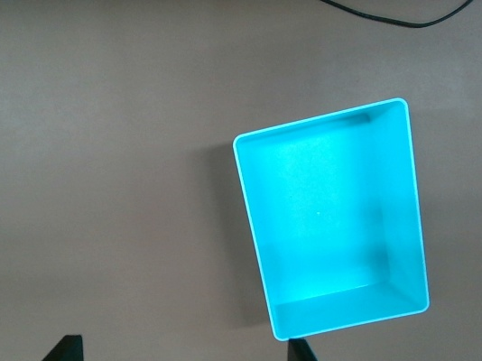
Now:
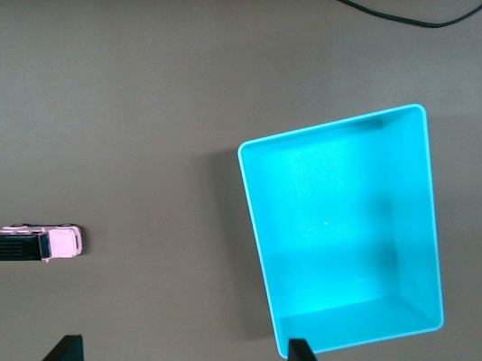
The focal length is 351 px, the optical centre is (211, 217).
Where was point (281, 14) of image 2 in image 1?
[273, 16]
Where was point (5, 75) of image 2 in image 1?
[14, 75]
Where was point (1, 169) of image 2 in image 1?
[9, 164]
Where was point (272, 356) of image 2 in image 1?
[268, 340]
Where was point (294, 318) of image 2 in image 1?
[289, 304]
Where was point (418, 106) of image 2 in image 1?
[401, 100]
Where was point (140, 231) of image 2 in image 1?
[141, 222]
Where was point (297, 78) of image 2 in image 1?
[289, 75]
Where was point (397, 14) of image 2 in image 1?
[382, 15]
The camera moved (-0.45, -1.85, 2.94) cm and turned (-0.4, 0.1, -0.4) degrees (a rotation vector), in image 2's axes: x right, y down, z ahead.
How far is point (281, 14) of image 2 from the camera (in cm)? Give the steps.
Same point in image 1: (273, 16)
Lens distortion: small
Corrected for the turn = (273, 16) rotated by (0.4, -0.1, 0.4) degrees = (274, 13)
Parallax in x = 274 - 281 = -7 px, too small to triangulate
Depth by eye ≈ 50.3 cm
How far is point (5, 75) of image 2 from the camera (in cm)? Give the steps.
Same point in image 1: (14, 75)
Lens distortion: small
Corrected for the turn = (14, 75) rotated by (0.4, -0.1, 0.4) degrees = (14, 71)
Parallax in x = 14 - 5 = 9 px, too small to triangulate
Depth by eye ≈ 52.7 cm
